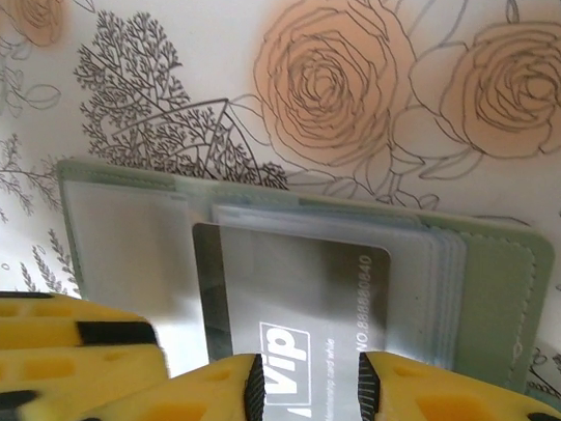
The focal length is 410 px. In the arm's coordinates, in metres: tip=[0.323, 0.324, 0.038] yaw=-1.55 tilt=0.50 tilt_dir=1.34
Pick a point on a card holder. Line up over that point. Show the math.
Card holder: at (496, 279)
Where the gripper would land: (336, 337)
Offset right in the image ≈ 0.035 m
Offset up in the image ≈ 0.021 m
Image right, in the arm's axes = (cos(yaw), sin(yaw)) = (cos(-1.55), sin(-1.55)) = (0.021, -1.000)
Image up, in the arm's axes = (-sin(yaw), cos(yaw)) = (1.000, 0.021)
Move = offset right × image right + offset up × image up = 0.035 × (0.021, -1.000) + 0.021 × (1.000, 0.021) = (0.022, -0.035) m
Goal = tip + move = (0.323, 0.324) + (0.022, -0.035) = (0.345, 0.289) m
Distance to move = √(0.022² + (-0.035)²) = 0.041 m
Lined up already (within 0.02 m)? 0.041 ≥ 0.02, so no
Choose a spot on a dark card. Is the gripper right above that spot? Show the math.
Dark card: at (304, 279)
Where the gripper would land: (336, 337)
Offset right in the image ≈ -0.009 m
Offset up in the image ≈ 0.015 m
Image right, in the arm's axes = (cos(yaw), sin(yaw)) = (cos(-1.55), sin(-1.55)) = (0.021, -1.000)
Image up, in the arm's axes = (-sin(yaw), cos(yaw)) = (1.000, 0.021)
Move = offset right × image right + offset up × image up = -0.009 × (0.021, -1.000) + 0.015 × (1.000, 0.021) = (0.015, 0.009) m
Goal = tip + move = (0.323, 0.324) + (0.015, 0.009) = (0.338, 0.333) m
Distance to move = √(0.015² + 0.009²) = 0.017 m
Lined up (within 0.02 m)? 0.017 < 0.02, so yes
